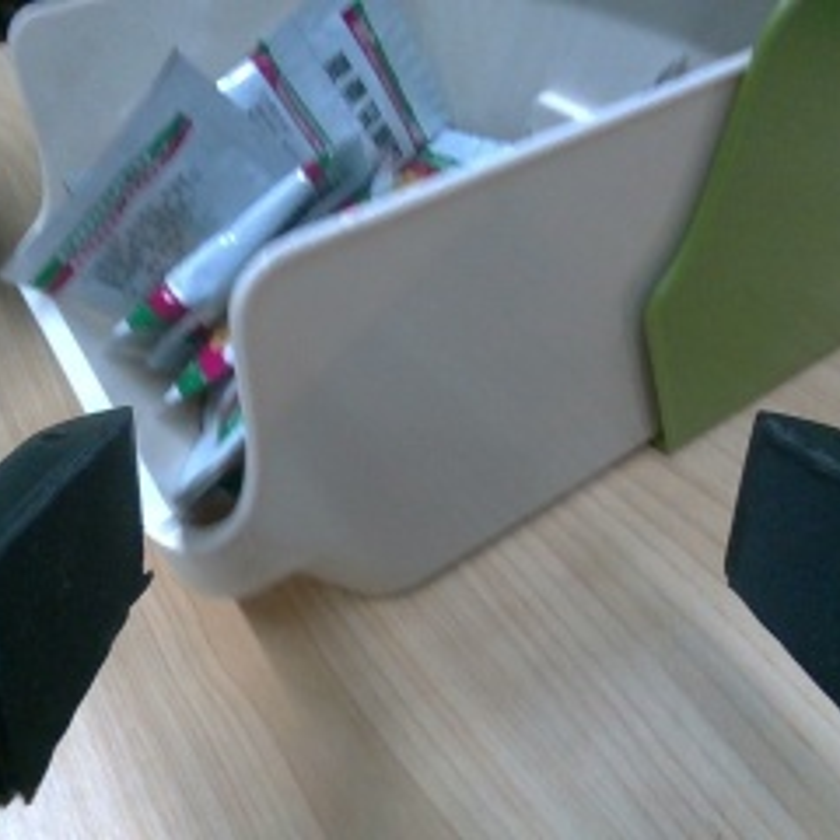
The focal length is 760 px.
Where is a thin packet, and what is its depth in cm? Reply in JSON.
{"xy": [187, 166], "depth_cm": 19.7}
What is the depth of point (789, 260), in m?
0.188
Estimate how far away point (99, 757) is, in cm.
17.1
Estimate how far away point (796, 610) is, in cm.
8.5
